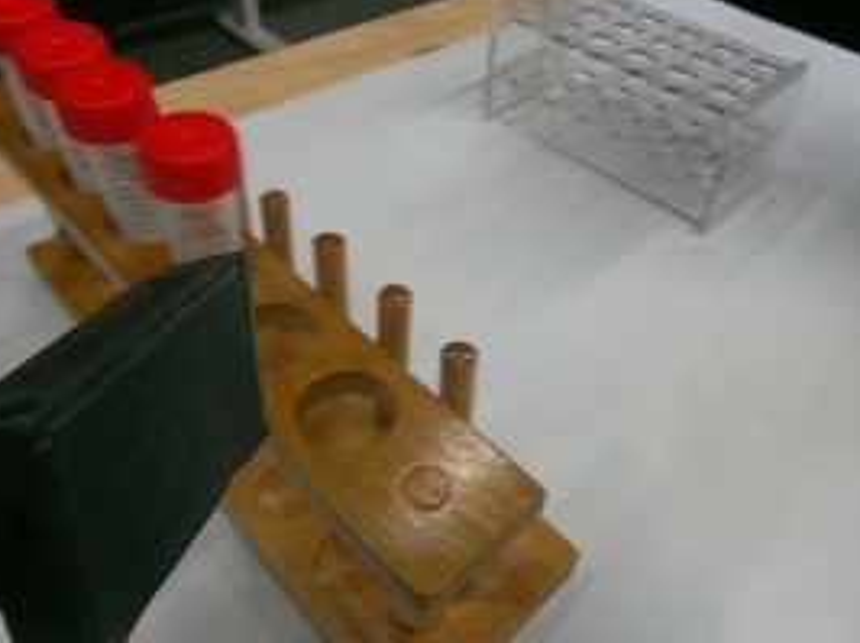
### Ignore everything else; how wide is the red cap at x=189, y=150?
Around 21 mm

